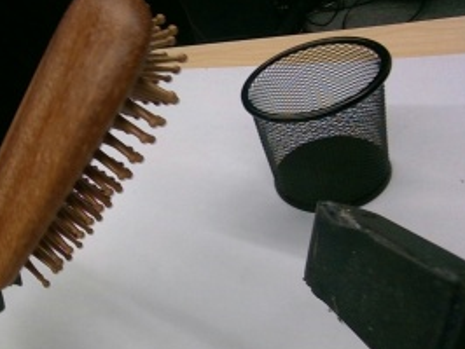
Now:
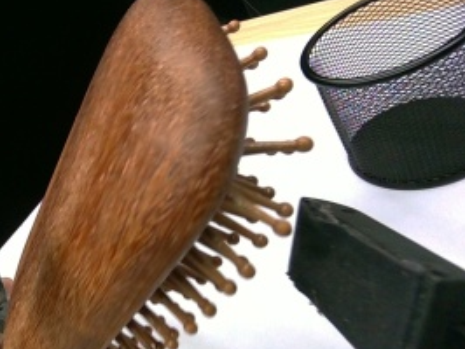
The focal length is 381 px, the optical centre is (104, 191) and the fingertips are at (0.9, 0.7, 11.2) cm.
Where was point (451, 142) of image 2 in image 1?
[355, 175]
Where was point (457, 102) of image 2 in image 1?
[361, 142]
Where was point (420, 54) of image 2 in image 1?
[338, 100]
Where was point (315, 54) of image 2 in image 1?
[254, 89]
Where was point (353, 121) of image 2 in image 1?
[281, 150]
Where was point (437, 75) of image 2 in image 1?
[348, 120]
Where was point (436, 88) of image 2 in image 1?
[346, 129]
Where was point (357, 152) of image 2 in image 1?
[282, 177]
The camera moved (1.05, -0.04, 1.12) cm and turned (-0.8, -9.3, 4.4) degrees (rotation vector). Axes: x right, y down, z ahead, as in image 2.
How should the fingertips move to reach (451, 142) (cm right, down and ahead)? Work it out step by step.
In image 1: (355, 175)
Lens distortion: small
Corrected for the turn = (355, 175) rotated by (0.8, 9.3, -4.4) degrees = (453, 143)
Disparity in x = 453 - 451 = 2 px, too small to triangulate
Depth ≈ 21.9 cm
Right of the camera ≈ 20.2 cm
Down from the camera ≈ -2.8 cm
Offset = (right, down, depth) - fingertips = (20.2, -2.8, 21.9) - (0.9, 0.7, 11.2) = (19.3, -3.5, 10.7) cm
Is that point where the fingertips would close? no
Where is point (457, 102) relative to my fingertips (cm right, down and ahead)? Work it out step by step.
In image 1: (361, 142)
Lens distortion: small
Corrected for the turn = (361, 142) rotated by (0.8, 9.3, -4.4) degrees = (458, 104)
Disparity in y = 104 - 102 = 2 px, too small to triangulate
Depth ≈ 20.3 cm
Right of the camera ≈ 19.0 cm
Down from the camera ≈ -4.8 cm
Offset = (right, down, depth) - fingertips = (19.0, -4.8, 20.3) - (0.9, 0.7, 11.2) = (18.1, -5.5, 9.1) cm
Is that point where the fingertips would close? no
